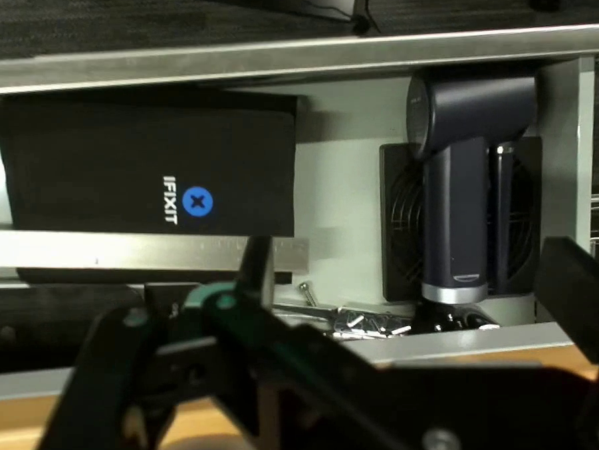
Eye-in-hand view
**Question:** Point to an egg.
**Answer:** Not in frame

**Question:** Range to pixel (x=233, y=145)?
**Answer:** 33.6 cm

